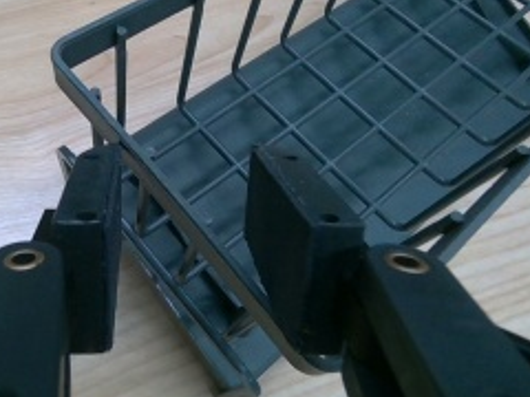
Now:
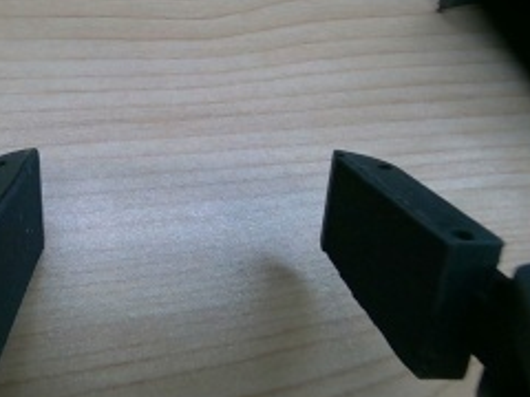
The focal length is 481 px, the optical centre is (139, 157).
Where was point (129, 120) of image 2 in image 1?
out of view
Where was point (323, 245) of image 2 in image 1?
on the gripper
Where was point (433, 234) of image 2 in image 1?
on the gripper
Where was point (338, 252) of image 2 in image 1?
on the gripper
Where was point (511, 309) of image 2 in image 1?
on the gripper
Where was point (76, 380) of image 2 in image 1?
out of view
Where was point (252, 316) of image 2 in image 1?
out of view
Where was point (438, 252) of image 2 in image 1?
on the gripper
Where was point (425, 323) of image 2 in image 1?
on the gripper
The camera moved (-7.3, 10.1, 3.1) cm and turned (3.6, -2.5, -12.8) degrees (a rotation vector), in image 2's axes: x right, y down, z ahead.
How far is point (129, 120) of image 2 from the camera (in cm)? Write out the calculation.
Same point in image 1: out of view, so can't triangulate
Depth by eye ≈ 13.1 cm
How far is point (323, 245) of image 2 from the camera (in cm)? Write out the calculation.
Same point in image 1: it moves with the camera, so can't triangulate
Depth by eye ≈ 11.6 cm
